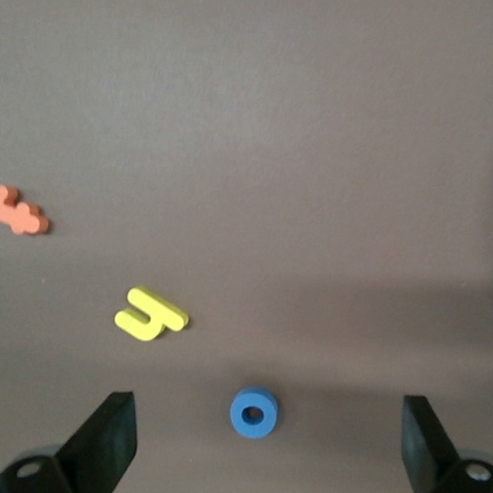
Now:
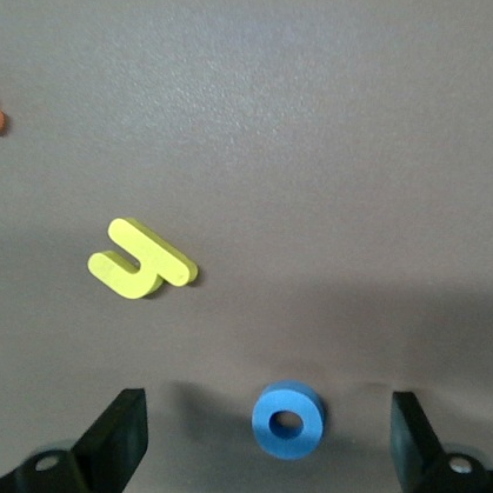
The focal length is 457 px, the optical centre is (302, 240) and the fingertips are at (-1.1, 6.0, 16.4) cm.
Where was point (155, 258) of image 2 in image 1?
[160, 313]
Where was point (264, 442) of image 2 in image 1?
[239, 428]
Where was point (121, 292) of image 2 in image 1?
[138, 336]
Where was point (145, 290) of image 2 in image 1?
[154, 334]
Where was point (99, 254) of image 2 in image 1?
[121, 312]
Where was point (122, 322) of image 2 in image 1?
[138, 356]
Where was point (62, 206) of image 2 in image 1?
[93, 279]
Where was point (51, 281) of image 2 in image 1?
[88, 331]
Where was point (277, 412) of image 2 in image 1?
[247, 408]
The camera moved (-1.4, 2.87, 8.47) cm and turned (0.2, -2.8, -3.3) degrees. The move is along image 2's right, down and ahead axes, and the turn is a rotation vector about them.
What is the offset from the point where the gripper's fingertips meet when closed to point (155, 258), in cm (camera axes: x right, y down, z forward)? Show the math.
In image 1: (160, 313)
Lens distortion: small
Without the rotation = (160, 313) rotated by (-0.2, 2.8, 3.3) degrees = (180, 306)
Disparity in y = 306 - 258 = 48 px
Pixels from centre = 306 - 240 = 66 px
Depth = (focal length · move down - pixels from centre · move ahead) / disparity = (457 · 2.87 - 66 · 8.47) / 48 = (1311.59 - 559.02) / 48 = 752.57 / 48 = 15.7 cm
Right of the camera = (x - centre x) · depth / focal length = (155 - 302) · 15.7 / 457 = -5.1 cm
Down from the camera = (y - centre y) · depth / focal length = (258 - 240) · 15.7 / 457 = 0.6 cm
From the fingertips = (right, down, depth) - fingertips = (-5.1, 0.6, 15.7) - (-1.1, 6.0, 16.4) = (-4.0, -5.4, -0.7) cm
Between the fingers? no
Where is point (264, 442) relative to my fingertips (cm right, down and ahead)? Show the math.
In image 1: (239, 428)
Lens distortion: small
Without the rotation = (239, 428) rotated by (-0.2, 2.8, 3.3) degrees = (251, 425)
Disparity in y = 425 - 442 = -17 px
Pixels from centre = 425 - 240 = 185 px
Depth = (focal length · move down - pixels from centre · move ahead) / disparity = (457 · 2.87 - 185 · 8.47) / (-17) = (1311.59 - 1566.95) / (-17) = -255.36 / (-17) = 15.0 cm
Right of the camera = (x - centre x) · depth / focal length = (264 - 302) · 15.0 / 457 = -1.2 cm
Down from the camera = (y - centre y) · depth / focal length = (442 - 240) · 15.0 / 457 = 6.6 cm
From the fingertips = (right, down, depth) - fingertips = (-1.2, 6.6, 15.0) - (-1.1, 6.0, 16.4) = (-0.1, 0.6, -1.4) cm
Between the fingers? yes
